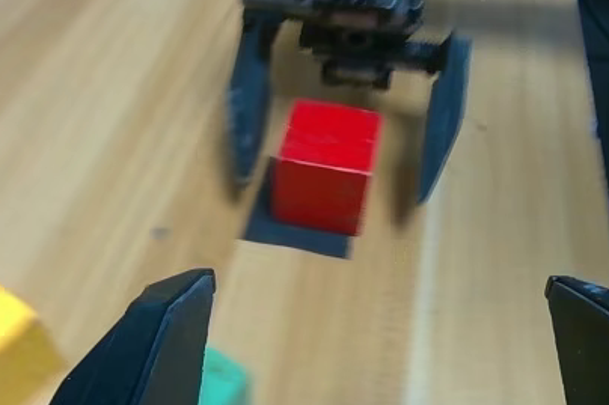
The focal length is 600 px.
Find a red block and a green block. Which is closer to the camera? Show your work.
Red block: pixel (323, 161), depth: about 24.3 cm
Green block: pixel (223, 399), depth: about 17.7 cm
Comparison: 17.7 < 24.3
Answer: green block
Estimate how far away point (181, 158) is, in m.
0.290
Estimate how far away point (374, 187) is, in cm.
29.2
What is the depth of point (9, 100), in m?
0.303
